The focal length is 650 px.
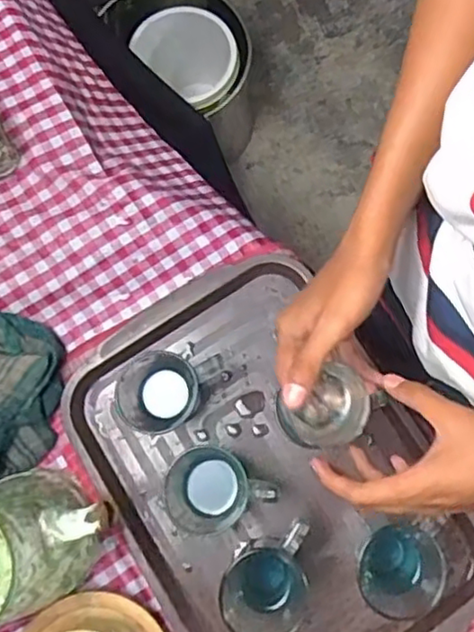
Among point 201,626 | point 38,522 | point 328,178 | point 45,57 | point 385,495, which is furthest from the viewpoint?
point 328,178

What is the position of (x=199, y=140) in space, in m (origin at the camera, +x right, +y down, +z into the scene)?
(-0.073, -0.351, 1.257)

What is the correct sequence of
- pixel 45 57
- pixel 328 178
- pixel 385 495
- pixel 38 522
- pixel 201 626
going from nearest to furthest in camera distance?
pixel 385 495, pixel 38 522, pixel 201 626, pixel 45 57, pixel 328 178

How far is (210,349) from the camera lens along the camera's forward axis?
71.8 cm

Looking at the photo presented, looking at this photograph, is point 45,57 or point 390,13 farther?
point 390,13

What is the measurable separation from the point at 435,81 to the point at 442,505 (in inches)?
10.85

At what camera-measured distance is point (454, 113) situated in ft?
1.23

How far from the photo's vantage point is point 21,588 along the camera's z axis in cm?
54.6

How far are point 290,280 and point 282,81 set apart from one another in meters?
1.01

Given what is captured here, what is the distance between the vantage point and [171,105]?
120.8cm

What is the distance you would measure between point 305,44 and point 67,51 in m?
0.94

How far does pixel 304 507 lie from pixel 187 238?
0.31 m

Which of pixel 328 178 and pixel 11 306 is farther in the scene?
pixel 328 178

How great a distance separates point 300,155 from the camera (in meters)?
1.51

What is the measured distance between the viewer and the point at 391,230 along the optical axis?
43.8cm

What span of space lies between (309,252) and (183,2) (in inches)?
23.91

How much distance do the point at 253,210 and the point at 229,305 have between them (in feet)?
2.68

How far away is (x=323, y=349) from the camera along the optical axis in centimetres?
43.2

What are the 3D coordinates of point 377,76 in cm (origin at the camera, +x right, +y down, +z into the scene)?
(35.2, -60.1, 154.1)

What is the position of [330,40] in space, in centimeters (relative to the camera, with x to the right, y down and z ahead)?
(24.3, -71.7, 159.6)

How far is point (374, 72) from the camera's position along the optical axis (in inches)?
60.74

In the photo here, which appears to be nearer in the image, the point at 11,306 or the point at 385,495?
the point at 385,495

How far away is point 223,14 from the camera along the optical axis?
125.3 centimetres
